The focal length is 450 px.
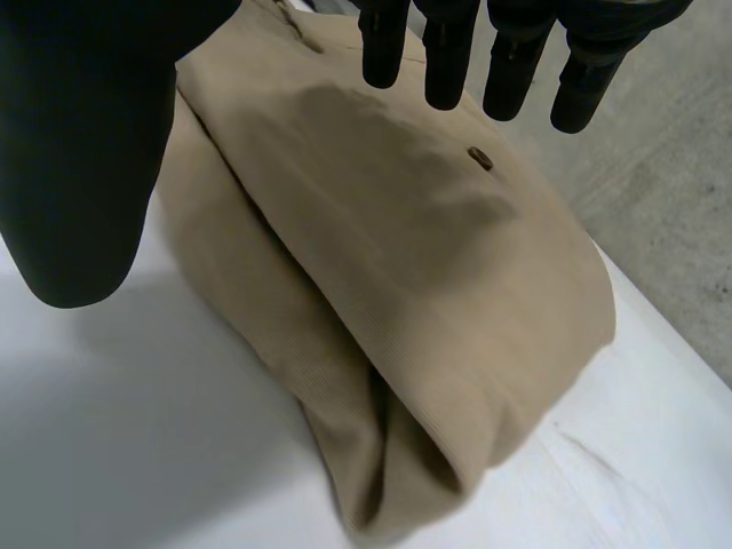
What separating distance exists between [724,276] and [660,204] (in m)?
0.124

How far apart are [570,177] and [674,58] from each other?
7.98 inches

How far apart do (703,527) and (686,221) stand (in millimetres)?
487

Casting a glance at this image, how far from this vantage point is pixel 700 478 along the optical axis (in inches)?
11.77

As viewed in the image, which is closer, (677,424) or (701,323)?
(677,424)

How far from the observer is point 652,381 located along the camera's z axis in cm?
37.5

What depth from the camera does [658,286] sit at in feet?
2.092

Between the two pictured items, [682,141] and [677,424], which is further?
[682,141]

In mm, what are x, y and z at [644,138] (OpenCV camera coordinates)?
(409, -191, 647)

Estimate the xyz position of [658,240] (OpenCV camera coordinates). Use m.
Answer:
(0.422, -0.043, 0.637)

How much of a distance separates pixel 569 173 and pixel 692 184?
0.542 ft

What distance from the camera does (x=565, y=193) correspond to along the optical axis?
2.354 ft

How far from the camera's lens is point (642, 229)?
2.134ft

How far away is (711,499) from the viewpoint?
288 mm

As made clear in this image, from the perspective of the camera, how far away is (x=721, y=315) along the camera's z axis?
0.592 meters

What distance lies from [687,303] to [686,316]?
0.057 ft

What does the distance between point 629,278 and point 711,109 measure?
247 millimetres

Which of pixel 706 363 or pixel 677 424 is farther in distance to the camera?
pixel 706 363

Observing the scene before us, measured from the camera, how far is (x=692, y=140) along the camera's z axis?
2.001 ft

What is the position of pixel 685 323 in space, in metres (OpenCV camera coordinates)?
(0.448, 0.073, 0.617)

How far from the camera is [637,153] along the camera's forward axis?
65.2cm
